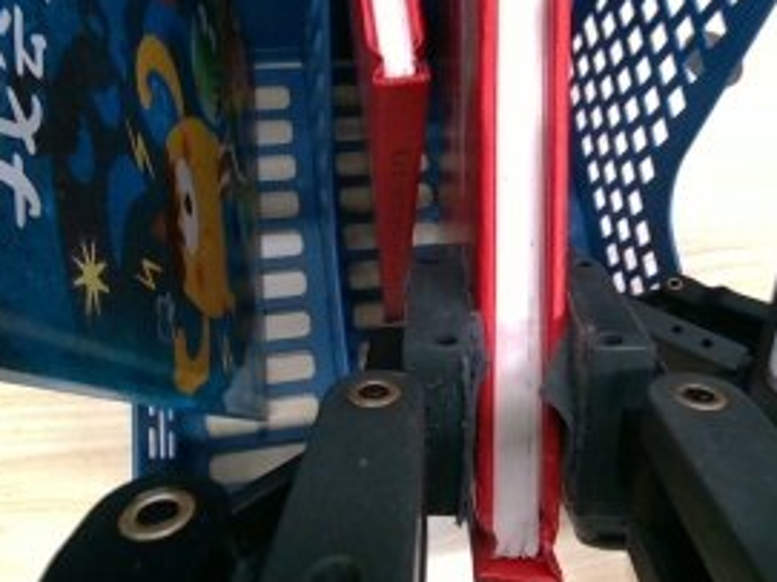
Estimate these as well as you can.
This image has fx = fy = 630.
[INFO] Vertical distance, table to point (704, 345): 0.179 metres.
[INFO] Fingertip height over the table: 0.245 metres.
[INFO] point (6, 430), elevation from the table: 0.000 metres.
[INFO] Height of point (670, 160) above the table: 0.105 metres.
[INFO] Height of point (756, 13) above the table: 0.180 metres.
